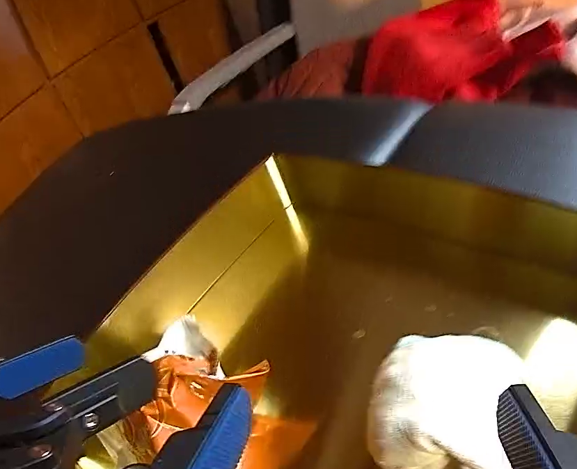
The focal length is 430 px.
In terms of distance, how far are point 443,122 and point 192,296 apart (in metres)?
0.293

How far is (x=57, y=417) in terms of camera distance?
111 millimetres

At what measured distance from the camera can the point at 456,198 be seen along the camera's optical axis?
24.4 centimetres

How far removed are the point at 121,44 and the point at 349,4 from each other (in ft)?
2.310

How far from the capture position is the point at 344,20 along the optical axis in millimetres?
976

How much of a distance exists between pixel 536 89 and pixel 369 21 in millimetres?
565

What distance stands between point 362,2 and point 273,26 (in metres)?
0.342

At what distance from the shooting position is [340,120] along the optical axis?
1.565 feet

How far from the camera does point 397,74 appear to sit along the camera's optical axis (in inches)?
25.05

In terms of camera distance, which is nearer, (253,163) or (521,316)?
(521,316)

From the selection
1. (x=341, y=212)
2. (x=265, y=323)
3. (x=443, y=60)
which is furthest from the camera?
(x=443, y=60)

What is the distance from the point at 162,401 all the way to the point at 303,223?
19.7 cm

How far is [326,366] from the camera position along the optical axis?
243 millimetres

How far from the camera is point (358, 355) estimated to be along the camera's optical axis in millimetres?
239

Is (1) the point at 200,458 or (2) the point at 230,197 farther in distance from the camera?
(2) the point at 230,197

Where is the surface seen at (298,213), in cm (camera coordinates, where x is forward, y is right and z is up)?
(35.0, 0.8, 1.7)

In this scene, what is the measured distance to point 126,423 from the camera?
0.625 ft

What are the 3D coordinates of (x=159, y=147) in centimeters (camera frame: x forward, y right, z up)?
(63.8, -20.4, 13.5)

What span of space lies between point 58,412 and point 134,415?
0.077 meters

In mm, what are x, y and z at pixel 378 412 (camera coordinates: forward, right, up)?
(155, 34, -70)

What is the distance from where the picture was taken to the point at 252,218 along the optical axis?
13.04 inches

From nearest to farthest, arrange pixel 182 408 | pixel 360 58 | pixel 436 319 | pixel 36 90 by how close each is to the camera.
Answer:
pixel 182 408 < pixel 436 319 < pixel 360 58 < pixel 36 90

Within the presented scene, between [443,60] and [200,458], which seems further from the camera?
[443,60]
